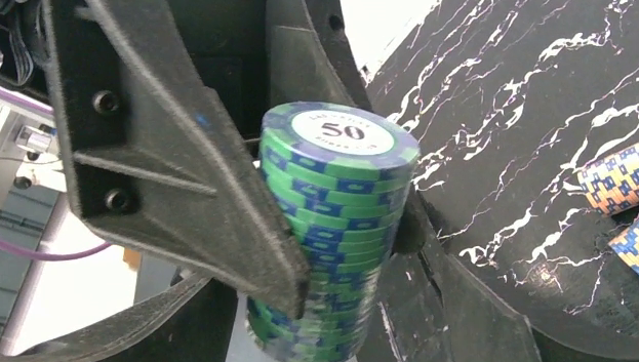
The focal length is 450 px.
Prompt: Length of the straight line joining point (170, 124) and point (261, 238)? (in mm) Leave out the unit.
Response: 42

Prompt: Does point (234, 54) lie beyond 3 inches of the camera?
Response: Yep.

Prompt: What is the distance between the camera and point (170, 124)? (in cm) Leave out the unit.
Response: 12.1

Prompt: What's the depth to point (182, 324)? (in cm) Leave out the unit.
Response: 9.9

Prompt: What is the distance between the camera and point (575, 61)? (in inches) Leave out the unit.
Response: 15.9

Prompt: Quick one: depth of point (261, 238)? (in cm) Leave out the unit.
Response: 10.4

